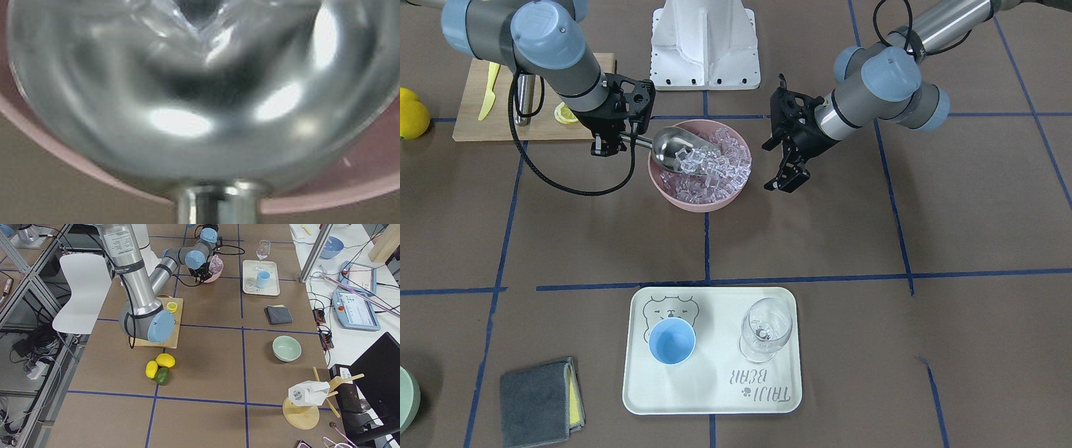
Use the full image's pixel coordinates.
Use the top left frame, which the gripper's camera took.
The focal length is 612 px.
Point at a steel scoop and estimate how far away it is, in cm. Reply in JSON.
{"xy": [211, 65], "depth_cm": 13.6}
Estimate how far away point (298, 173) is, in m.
0.138
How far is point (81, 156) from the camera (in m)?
0.157
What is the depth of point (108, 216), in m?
0.260
